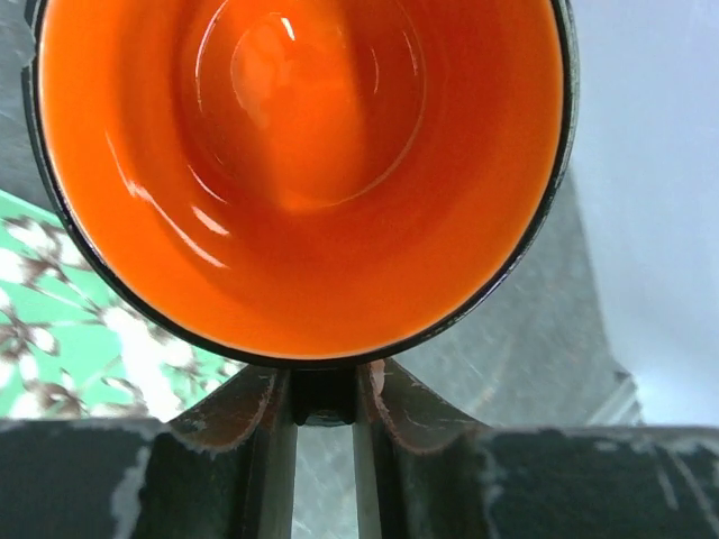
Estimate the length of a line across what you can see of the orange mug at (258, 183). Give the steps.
True span ≈ 9.2 cm
Endpoints: (46, 183), (557, 183)
Span in the image = 557 − 46 = 511 px
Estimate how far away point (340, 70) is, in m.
0.13
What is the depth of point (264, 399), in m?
0.09
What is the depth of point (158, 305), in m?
0.09
